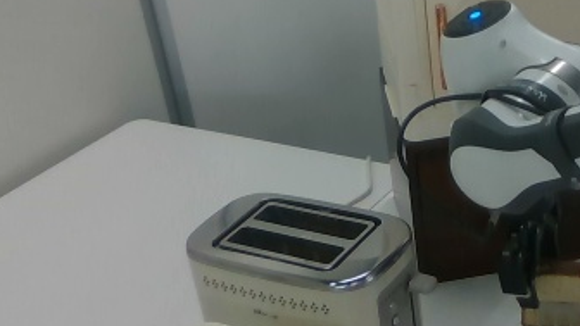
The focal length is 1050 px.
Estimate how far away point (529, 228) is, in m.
1.119
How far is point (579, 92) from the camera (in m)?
0.924
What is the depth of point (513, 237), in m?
1.116
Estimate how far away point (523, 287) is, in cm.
111.3
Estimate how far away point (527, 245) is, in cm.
111.9
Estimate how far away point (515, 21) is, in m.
0.961
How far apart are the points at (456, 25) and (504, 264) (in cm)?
26.3
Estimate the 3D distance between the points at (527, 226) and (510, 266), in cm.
4.8
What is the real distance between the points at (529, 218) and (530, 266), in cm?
6.4
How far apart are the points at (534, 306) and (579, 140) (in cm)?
37.3
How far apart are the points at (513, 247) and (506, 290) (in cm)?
5.2
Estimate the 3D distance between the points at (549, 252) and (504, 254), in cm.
14.3
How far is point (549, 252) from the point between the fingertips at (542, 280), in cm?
4.1
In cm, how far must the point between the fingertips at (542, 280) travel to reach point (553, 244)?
4.5
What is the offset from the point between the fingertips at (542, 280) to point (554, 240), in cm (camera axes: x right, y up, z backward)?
1.5, 4.5, -0.7
